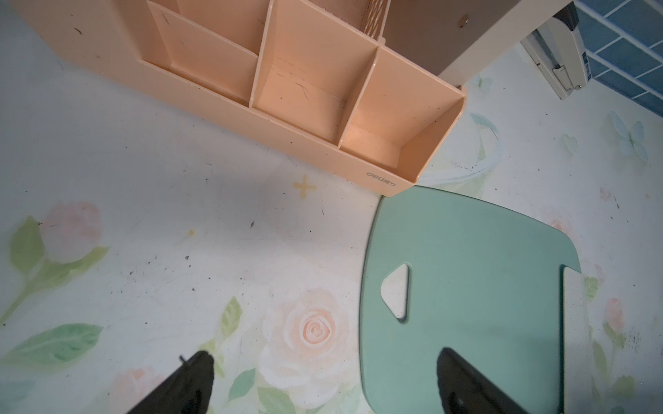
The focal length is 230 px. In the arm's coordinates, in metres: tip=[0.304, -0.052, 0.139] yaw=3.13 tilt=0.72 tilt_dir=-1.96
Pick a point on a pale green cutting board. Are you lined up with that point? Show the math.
Pale green cutting board: pixel (484, 257)
Where the gripper would land, going straight down: (283, 299)
Gap right in the picture ≈ 0.254 m
Gap up in the picture ≈ 0.037 m
Picture right, in the arm's axes = (cos(yaw), sin(yaw)) = (cos(3.13), sin(3.13)) = (-1.000, 0.012)
Picture up, in the arm's axes = (-sin(yaw), cos(yaw)) = (-0.012, -1.000)
Move = gap right × picture right + gap up × picture up = 0.254 × (-1.000, 0.012) + 0.037 × (-0.012, -1.000) = (-0.254, -0.034) m
Goal = tip + move = (0.304, -0.052) + (-0.254, -0.034) = (0.050, -0.086) m
Length of the move = √((-0.254)² + (-0.034)²) = 0.256 m
Lined up (within 0.02 m)? 0.256 ≥ 0.02, so no
